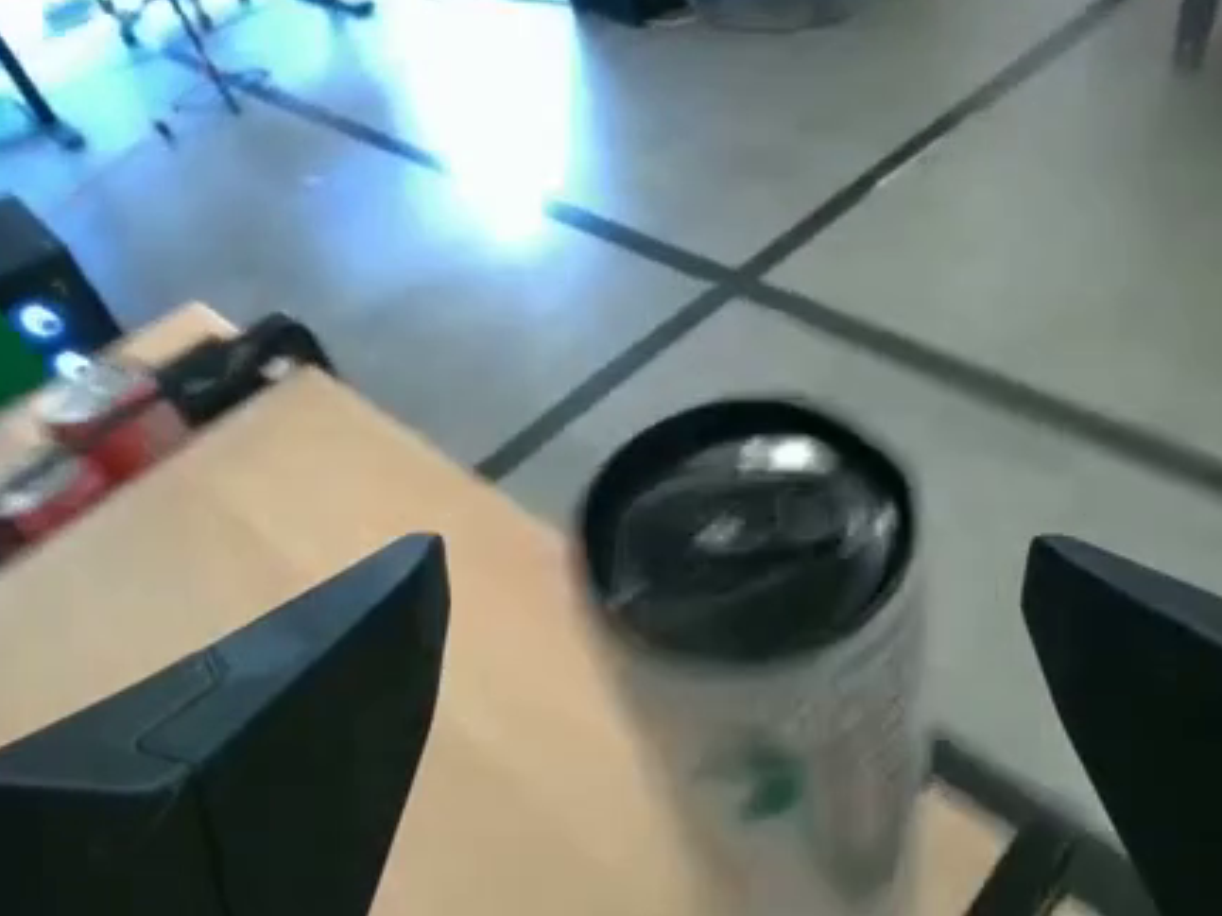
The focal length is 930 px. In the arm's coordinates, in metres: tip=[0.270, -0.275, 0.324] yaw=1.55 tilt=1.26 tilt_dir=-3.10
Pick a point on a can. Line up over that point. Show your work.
Can: pixel (758, 630)
Going straight down, the gripper lands at: (798, 767)
Gap right in the picture ≈ -0.003 m
Gap up in the picture ≈ 0.012 m
Picture right, in the arm's axes = (cos(yaw), sin(yaw)) = (cos(1.55), sin(1.55)) = (0.021, 1.000)
Picture up, in the arm's axes = (-sin(yaw), cos(yaw)) = (-1.000, 0.021)
Move = gap right · picture right + gap up · picture up = -0.003 · (0.021, 1.000) + 0.012 · (-1.000, 0.021) = (-0.012, -0.003) m
Goal = tip + move = (0.270, -0.275) + (-0.012, -0.003) = (0.258, -0.278) m
Length of the move = √((-0.012)² + (-0.003)²) = 0.012 m
Already lined up (within 0.02 m)? 0.012 < 0.02, so yes
